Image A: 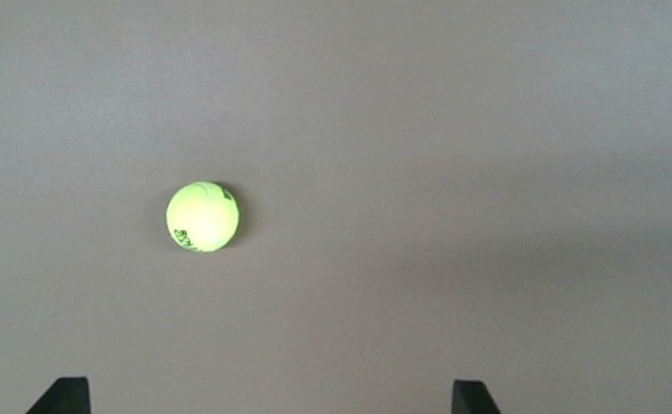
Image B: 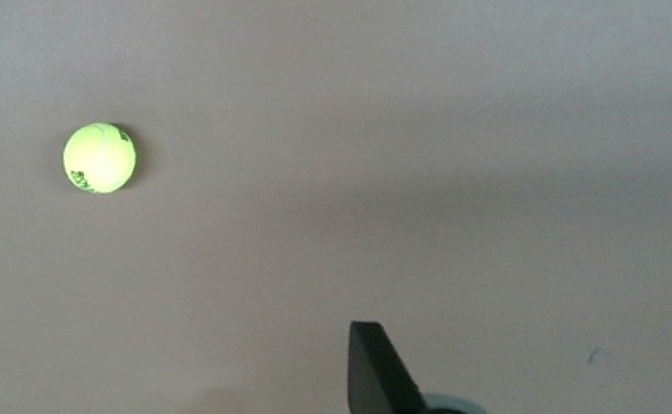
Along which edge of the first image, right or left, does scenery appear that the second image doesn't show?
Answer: left
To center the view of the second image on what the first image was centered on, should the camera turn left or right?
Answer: left
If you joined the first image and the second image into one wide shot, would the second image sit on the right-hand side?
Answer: yes
